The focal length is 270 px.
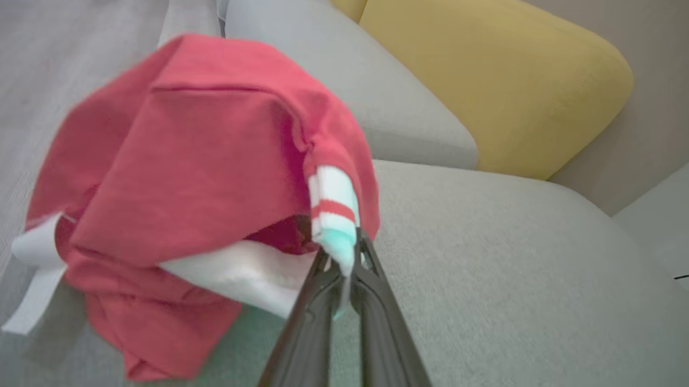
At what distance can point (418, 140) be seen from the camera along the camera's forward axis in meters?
0.61

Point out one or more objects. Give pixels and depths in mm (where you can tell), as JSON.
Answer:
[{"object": "red jersey", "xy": [204, 162]}, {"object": "yellow cushion", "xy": [484, 81], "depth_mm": 782}]

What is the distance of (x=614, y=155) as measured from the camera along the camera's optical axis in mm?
740

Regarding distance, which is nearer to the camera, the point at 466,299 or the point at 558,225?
the point at 466,299

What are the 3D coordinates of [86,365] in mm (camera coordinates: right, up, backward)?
(-142, -95, -142)

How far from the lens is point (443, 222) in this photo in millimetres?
353

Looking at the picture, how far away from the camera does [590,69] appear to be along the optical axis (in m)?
0.62

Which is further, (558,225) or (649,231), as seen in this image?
(649,231)

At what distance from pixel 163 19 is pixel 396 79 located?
1361 millimetres

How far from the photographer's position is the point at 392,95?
67.2 cm

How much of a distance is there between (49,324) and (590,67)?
0.97 m

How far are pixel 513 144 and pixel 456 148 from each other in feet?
0.54

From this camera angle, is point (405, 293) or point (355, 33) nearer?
point (405, 293)

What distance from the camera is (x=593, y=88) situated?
63.8 cm

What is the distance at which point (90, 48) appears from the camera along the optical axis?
37.31 inches

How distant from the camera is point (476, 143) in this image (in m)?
0.78

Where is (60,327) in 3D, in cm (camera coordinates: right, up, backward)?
(-16.4, -7.8, -14.9)

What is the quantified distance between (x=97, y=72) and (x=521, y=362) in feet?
4.24
